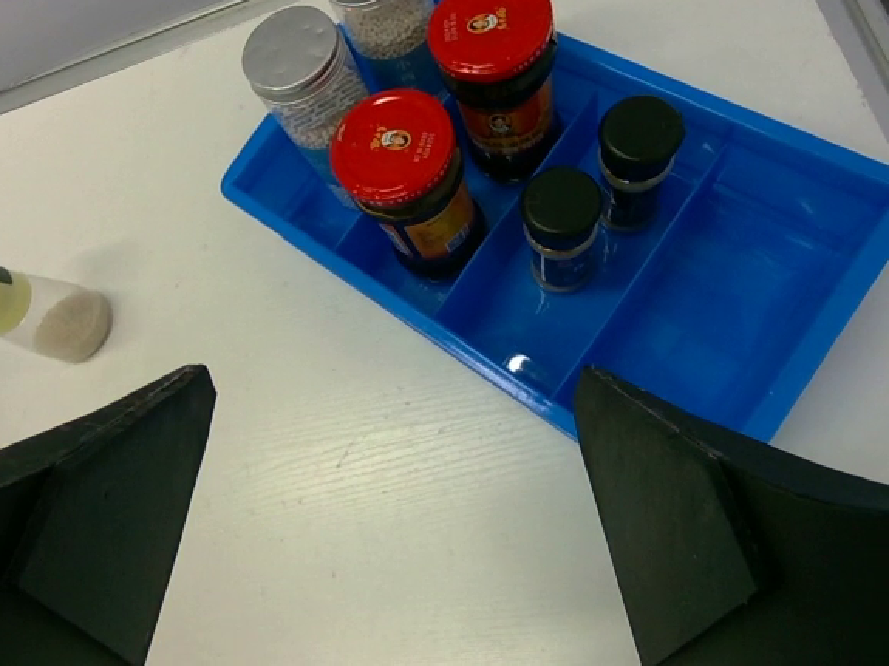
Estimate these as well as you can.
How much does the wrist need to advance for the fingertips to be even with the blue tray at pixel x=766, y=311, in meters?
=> 0.15
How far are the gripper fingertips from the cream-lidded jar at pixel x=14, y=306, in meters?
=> 0.38
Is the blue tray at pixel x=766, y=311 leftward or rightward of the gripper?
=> right
